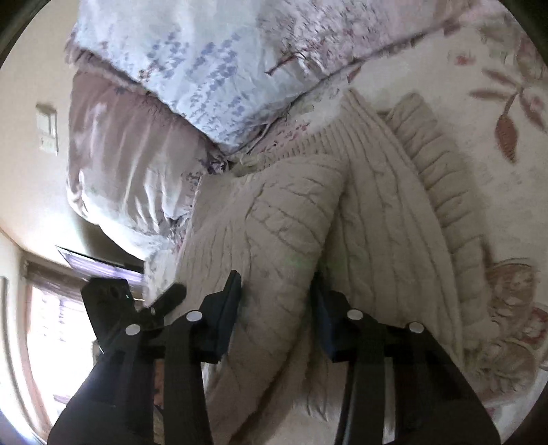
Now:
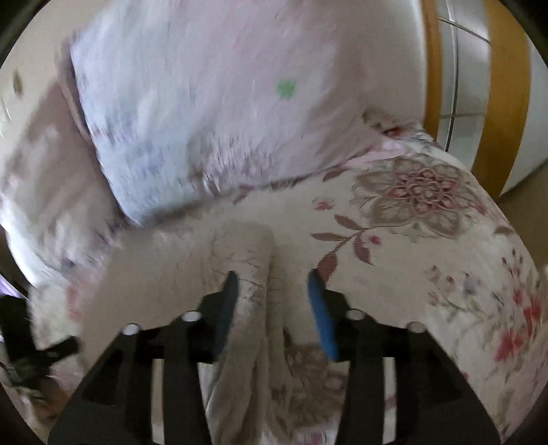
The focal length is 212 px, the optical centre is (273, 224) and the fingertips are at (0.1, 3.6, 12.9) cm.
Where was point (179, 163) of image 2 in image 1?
[256, 48]
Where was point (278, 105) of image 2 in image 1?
out of view
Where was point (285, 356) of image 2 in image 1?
[483, 286]
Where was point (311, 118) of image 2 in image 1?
out of view
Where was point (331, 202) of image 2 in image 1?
[470, 55]
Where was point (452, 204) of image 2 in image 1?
out of view
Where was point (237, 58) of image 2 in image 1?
out of view
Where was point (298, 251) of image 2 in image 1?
[462, 116]
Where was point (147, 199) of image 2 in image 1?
[234, 109]
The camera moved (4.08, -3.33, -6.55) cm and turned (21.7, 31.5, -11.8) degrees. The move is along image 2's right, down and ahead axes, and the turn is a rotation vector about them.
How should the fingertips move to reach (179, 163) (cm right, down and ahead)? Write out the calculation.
In image 1: (256, 48)
Lens distortion: too large to triangulate
Estimated depth ~ 24.0 cm
Right of the camera ~ -11.8 cm
Down from the camera ~ -7.7 cm
Offset = (right, down, depth) - fingertips = (-11.8, -7.7, 24.0) - (0.1, 3.6, 12.9) = (-11.9, -11.3, 11.1) cm
If I closed now, would that point be between the fingertips? no
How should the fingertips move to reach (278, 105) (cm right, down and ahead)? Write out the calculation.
In image 1: out of view, so can't triangulate
Estimated depth ~ 20.5 cm
Right of the camera ~ 0.5 cm
Down from the camera ~ -13.0 cm
Offset = (right, down, depth) - fingertips = (0.5, -13.0, 20.5) - (0.1, 3.6, 12.9) = (0.4, -16.6, 7.6) cm
If I closed now, would that point be between the fingertips? no
